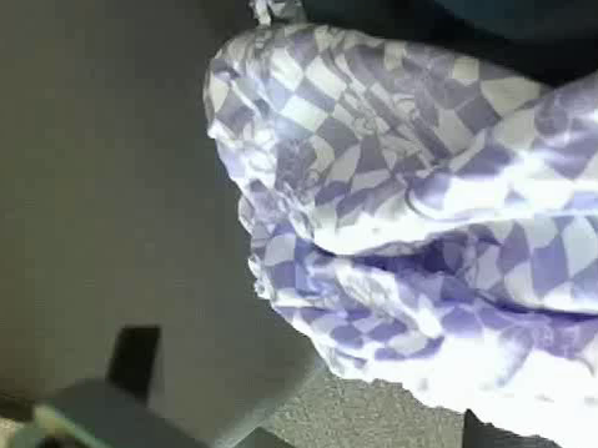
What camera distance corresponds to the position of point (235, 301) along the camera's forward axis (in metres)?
0.60

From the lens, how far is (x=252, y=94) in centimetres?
35.2

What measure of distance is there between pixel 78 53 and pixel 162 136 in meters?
0.07

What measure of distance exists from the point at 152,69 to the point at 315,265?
22.3 cm

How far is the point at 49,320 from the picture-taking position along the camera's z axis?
56.7cm

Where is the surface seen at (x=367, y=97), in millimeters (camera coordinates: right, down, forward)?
(21, -39, 287)

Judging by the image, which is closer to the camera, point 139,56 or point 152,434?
point 152,434

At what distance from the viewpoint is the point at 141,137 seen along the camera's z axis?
0.55 meters

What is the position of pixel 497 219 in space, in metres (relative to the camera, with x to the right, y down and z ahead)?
(0.051, -0.001, 0.241)

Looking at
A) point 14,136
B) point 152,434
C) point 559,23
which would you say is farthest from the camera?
point 14,136

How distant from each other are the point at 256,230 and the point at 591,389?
0.19m

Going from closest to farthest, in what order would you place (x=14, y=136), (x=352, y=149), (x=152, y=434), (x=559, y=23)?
1. (x=152, y=434)
2. (x=559, y=23)
3. (x=352, y=149)
4. (x=14, y=136)

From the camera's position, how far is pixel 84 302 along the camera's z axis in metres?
0.57

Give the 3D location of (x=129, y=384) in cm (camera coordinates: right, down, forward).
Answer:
(-2.4, 2.3, 12.8)

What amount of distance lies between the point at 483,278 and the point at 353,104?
7.2 cm

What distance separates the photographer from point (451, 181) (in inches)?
9.18

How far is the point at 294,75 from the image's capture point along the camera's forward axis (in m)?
0.32

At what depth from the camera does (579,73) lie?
0.708 ft

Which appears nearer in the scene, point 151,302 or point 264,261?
point 264,261

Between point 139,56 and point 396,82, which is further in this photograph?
point 139,56

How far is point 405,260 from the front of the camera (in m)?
0.32

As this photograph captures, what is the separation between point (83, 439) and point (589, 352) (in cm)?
16.4

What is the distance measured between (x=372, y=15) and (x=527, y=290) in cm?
9.8
